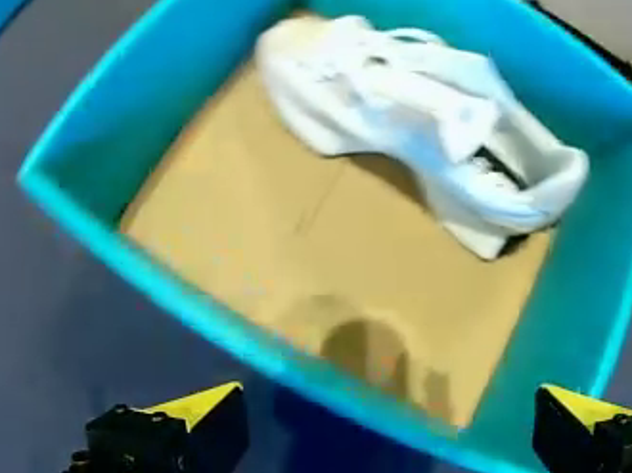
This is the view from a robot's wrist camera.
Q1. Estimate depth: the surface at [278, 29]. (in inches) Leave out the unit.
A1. 12.1

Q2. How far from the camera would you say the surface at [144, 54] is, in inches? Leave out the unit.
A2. 9.6

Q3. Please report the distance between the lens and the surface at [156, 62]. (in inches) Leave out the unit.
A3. 10.2

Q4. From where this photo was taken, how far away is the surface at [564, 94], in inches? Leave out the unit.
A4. 11.2

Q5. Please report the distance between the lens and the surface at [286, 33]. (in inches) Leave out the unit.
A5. 11.9

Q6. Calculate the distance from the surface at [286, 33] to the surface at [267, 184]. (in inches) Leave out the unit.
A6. 5.1

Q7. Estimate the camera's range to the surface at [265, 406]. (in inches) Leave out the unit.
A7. 12.1

